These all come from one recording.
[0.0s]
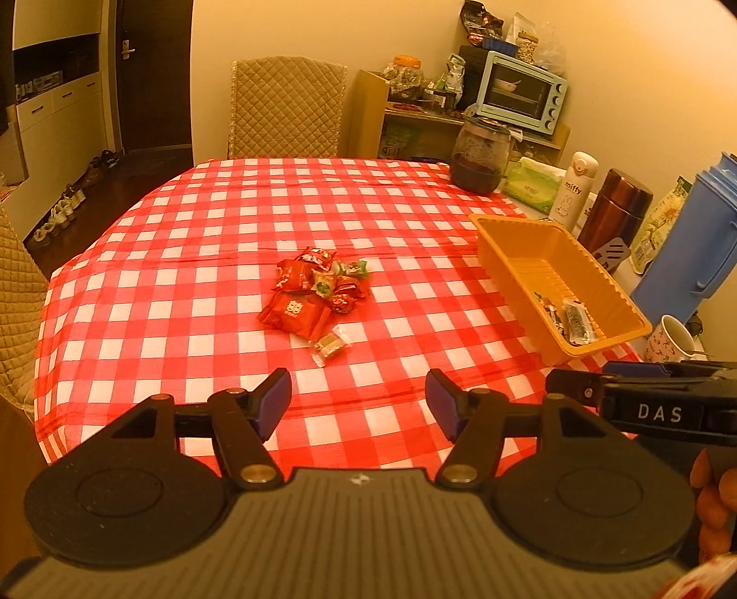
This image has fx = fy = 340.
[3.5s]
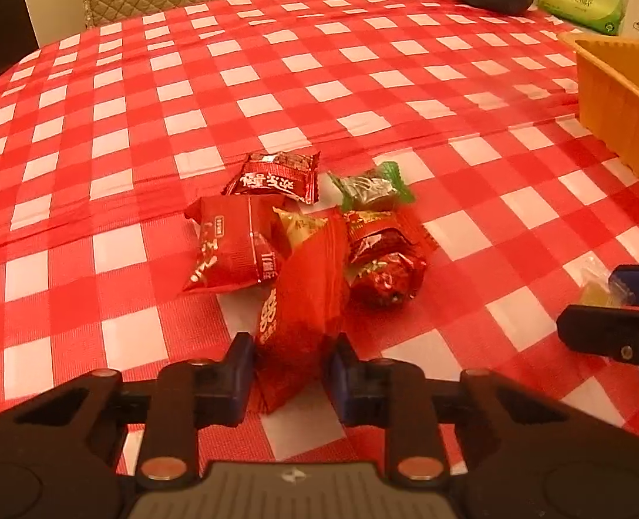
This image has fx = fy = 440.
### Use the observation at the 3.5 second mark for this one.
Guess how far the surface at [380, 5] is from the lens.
46.3 cm

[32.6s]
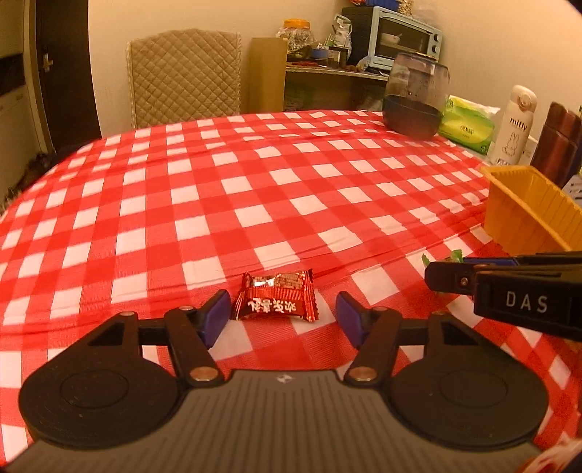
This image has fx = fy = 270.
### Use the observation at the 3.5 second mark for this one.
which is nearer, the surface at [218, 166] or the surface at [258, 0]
the surface at [218, 166]

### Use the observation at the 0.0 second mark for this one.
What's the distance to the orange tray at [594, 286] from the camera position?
46.1 cm

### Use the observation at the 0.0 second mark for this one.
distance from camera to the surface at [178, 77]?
221.7 cm

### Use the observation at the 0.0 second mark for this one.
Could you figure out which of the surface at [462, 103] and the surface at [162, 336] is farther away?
the surface at [462, 103]

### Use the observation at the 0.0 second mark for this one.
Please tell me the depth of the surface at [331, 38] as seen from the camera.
116.3 cm

